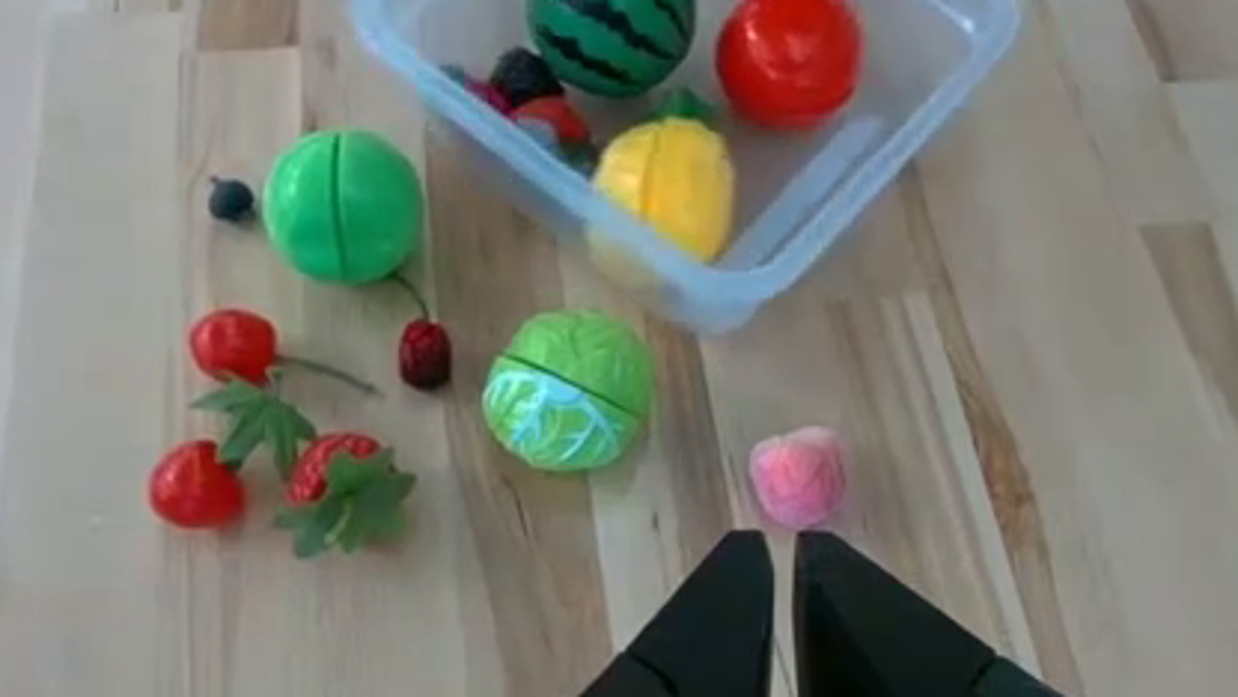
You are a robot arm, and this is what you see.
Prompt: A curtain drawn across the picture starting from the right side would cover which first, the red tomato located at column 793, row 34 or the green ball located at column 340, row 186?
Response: the red tomato

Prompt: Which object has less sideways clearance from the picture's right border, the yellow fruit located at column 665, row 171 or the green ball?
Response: the yellow fruit

